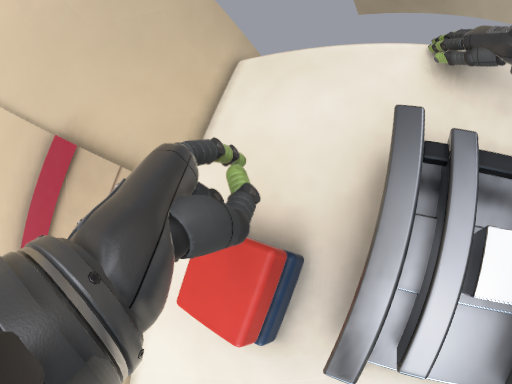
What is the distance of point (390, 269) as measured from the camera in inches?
5.89

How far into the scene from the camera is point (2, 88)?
0.607 ft

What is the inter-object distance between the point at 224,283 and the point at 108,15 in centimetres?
46.9

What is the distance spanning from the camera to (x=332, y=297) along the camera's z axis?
0.892 feet

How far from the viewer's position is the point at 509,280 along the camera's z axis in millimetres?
105

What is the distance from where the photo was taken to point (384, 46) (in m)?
0.340

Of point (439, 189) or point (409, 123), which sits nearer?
point (409, 123)

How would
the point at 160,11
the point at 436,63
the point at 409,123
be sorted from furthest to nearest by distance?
the point at 160,11, the point at 436,63, the point at 409,123

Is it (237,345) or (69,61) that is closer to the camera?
(237,345)

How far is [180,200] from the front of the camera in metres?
0.101

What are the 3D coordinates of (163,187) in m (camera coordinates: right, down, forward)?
(-0.040, -0.002, 0.098)

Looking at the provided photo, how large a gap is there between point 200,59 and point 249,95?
0.468 ft

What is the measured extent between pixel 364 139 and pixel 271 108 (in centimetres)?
18.9

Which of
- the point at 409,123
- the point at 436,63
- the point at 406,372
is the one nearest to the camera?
the point at 406,372

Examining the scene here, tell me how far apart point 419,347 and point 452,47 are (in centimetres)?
37.3

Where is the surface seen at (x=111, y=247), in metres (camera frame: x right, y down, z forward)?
(-0.046, 0.018, 0.066)

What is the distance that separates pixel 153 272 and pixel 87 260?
2.3 cm

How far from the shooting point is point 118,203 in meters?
0.081

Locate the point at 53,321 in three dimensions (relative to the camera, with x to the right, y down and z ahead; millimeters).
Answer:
(-48, 30, 37)

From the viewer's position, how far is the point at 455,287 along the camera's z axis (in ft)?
0.429

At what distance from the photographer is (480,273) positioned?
12.4cm

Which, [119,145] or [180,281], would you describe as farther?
[180,281]

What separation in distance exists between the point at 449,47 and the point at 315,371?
0.487 metres
